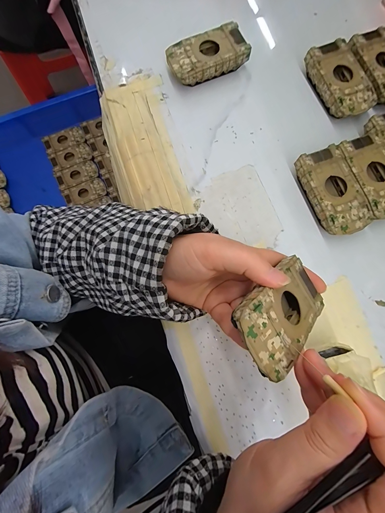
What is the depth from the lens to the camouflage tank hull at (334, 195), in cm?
26.7
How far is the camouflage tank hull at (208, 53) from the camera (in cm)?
29.8
